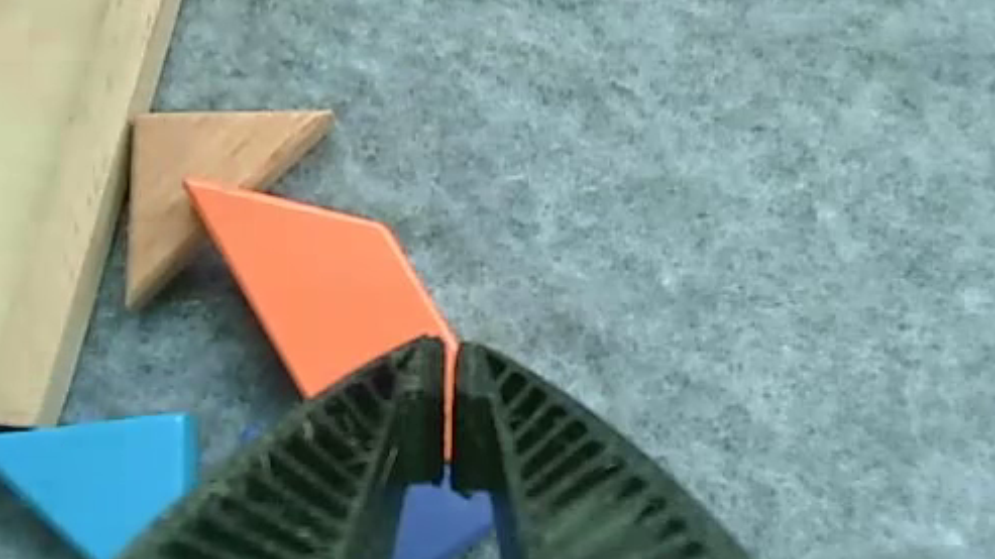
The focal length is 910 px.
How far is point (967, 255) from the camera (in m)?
0.171
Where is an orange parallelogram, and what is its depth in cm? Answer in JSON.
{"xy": [319, 279], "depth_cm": 14.8}
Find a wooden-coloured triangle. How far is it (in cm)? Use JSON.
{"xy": [174, 150], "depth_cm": 16.0}
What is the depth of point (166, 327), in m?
0.158
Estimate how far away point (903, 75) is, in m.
0.184
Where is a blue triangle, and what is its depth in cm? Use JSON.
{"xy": [97, 475], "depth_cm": 14.0}
